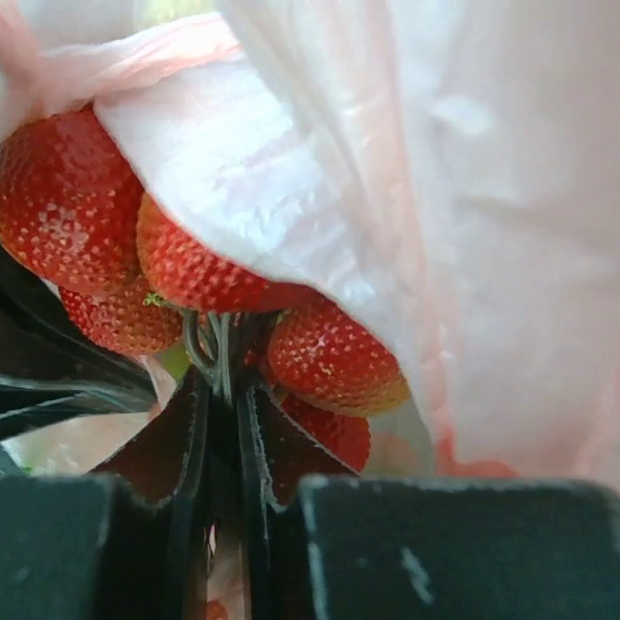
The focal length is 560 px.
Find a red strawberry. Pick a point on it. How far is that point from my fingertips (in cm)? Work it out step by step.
Where the fingertips would meet: at (226, 376), depth ≈ 14.9 cm
Red strawberry: at (63, 186), depth ≈ 10.9 cm
Ahead = object depth − fingertip depth = 10.9 − 14.9 = -4.0 cm
Right of the fingertips ≈ -3.2 cm
Down from the fingertips ≈ -4.2 cm
Distance = √(ahead² + right² + down²) = √((-4.0)² + (-3.2)² + (-4.2)²) = 6.6 cm
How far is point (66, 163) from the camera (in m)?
0.110
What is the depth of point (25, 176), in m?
0.110
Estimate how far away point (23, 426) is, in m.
0.196
